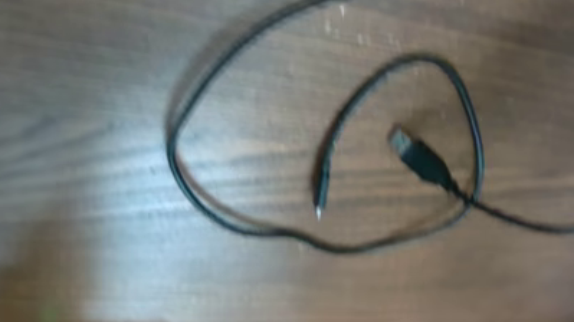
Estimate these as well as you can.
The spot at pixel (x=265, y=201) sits 30 centimetres from the camera.
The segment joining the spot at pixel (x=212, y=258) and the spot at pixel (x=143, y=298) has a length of 6 centimetres.
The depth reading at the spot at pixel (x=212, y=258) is 32 centimetres.
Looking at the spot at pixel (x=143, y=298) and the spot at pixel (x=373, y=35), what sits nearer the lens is the spot at pixel (x=373, y=35).
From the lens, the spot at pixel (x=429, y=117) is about 30 centimetres away.
